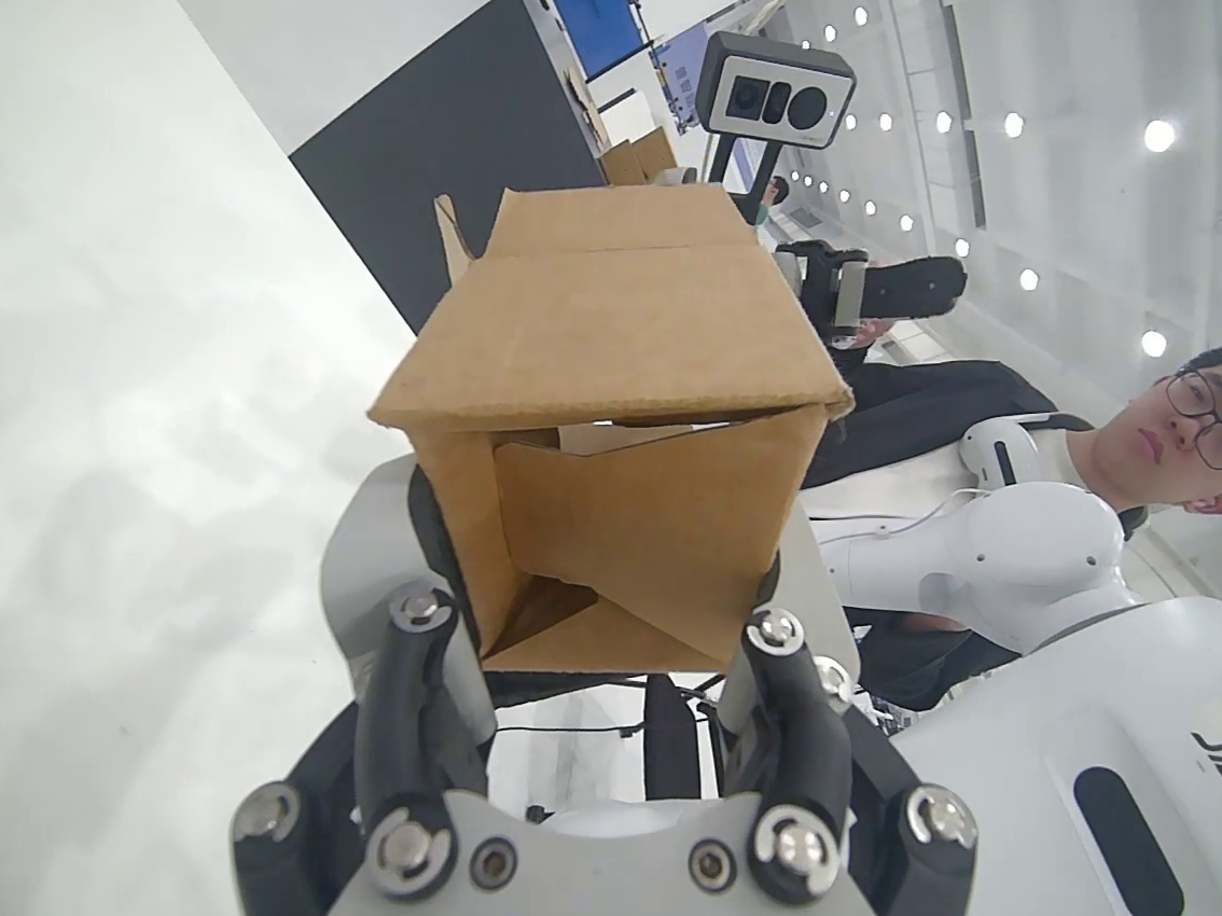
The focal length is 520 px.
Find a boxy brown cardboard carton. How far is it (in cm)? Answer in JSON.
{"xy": [627, 542], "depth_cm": 10.8}
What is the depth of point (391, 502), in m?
0.100
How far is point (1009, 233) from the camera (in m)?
4.639
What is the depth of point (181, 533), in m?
0.336
